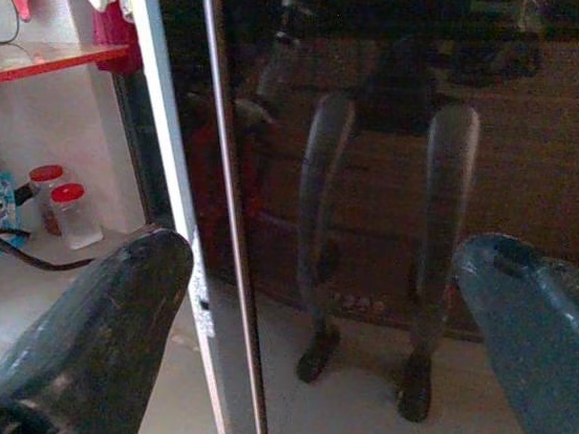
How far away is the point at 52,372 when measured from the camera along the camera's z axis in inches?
2.21

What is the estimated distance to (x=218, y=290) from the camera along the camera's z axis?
355 mm

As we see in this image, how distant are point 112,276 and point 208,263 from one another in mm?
275

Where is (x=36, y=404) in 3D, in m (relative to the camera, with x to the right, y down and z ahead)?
(-0.032, 0.024, 0.054)

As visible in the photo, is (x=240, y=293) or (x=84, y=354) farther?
(x=240, y=293)

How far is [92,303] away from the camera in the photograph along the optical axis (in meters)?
0.07

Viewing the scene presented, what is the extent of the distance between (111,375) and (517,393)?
7.0 centimetres

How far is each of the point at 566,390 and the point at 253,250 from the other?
0.855ft

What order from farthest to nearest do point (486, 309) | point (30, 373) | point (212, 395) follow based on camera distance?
point (212, 395) → point (486, 309) → point (30, 373)

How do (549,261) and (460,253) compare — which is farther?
(460,253)

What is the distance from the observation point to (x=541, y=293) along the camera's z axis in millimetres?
69

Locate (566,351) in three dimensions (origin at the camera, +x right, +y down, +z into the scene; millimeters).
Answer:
(43, 21, 65)

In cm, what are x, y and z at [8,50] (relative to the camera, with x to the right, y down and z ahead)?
(-64.5, -38.2, 98.4)

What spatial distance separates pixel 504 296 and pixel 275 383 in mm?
334

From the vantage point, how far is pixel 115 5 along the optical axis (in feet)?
3.37

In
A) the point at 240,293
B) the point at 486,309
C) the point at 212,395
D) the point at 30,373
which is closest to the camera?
the point at 30,373

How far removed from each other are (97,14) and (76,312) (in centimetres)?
119.5

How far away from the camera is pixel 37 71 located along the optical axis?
33.06 inches

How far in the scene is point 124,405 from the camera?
67 millimetres

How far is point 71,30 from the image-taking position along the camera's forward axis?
1163mm

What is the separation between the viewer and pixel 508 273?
78 millimetres

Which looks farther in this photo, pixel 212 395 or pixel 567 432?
pixel 212 395
